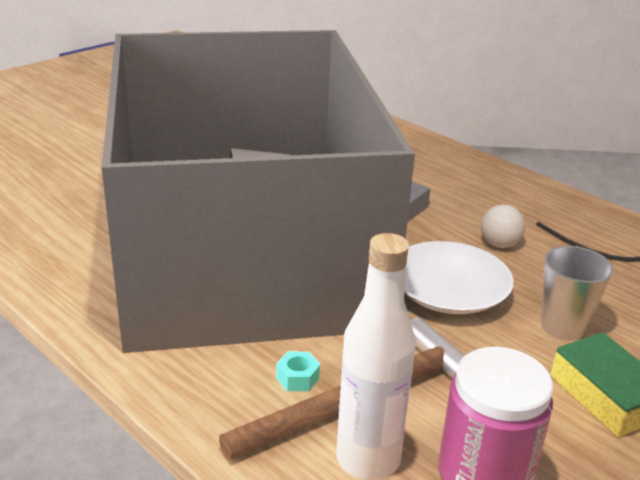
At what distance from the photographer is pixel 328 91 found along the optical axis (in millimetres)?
1169

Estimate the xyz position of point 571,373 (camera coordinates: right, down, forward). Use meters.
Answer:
(0.256, 0.136, 0.823)

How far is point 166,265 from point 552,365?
423 millimetres

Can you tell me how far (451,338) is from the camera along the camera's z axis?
90.4 centimetres

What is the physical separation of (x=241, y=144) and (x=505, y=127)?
2419 mm

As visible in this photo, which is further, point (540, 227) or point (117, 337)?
point (540, 227)

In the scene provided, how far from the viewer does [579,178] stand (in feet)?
10.594

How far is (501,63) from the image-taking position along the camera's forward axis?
3.266 meters

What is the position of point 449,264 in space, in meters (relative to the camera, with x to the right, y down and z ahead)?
(0.163, 0.031, 1.016)

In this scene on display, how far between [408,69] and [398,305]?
275.9 centimetres

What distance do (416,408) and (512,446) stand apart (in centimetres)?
15.8

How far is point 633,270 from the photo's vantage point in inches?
40.89

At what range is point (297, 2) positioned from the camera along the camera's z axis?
3156mm

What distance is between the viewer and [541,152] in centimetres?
342.5

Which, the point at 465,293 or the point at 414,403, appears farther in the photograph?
the point at 465,293

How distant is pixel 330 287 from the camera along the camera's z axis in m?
0.864

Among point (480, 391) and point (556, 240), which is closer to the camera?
point (480, 391)
